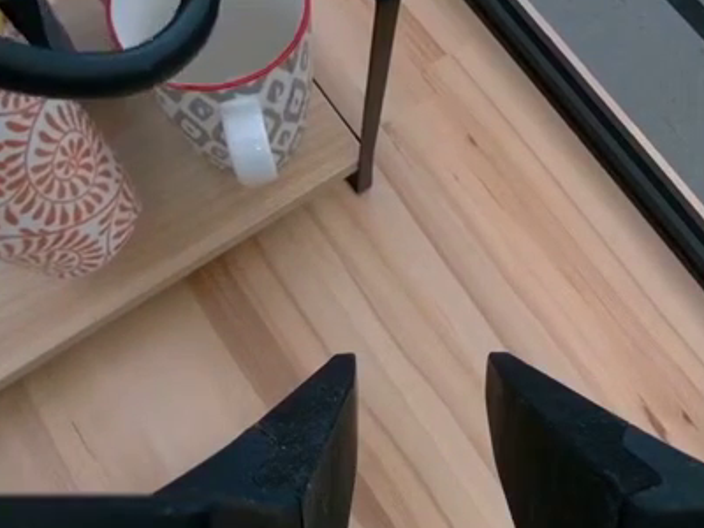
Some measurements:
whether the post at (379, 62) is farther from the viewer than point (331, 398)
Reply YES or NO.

YES.

